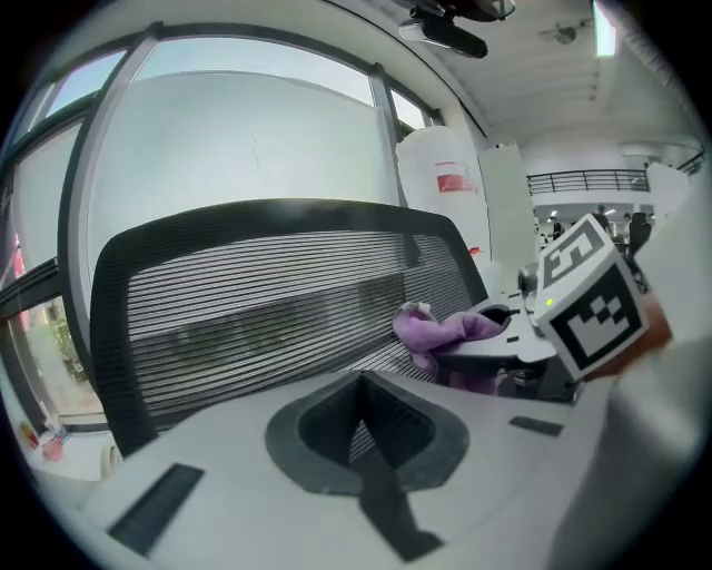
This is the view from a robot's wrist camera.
In this image, the depth of the surface at column 313, row 143 is roughly 28 inches.
Of the surface at column 256, row 232 and the surface at column 424, row 175, the camera is farther from the surface at column 424, row 175.
The 3D distance between the cloth at column 438, row 333 and the surface at column 424, row 175 comes to 21 inches.
The actual distance between the surface at column 299, row 291 and the surface at column 241, row 275 is close to 2 inches.
The camera is separated from the cloth at column 438, row 333 by 6 inches.
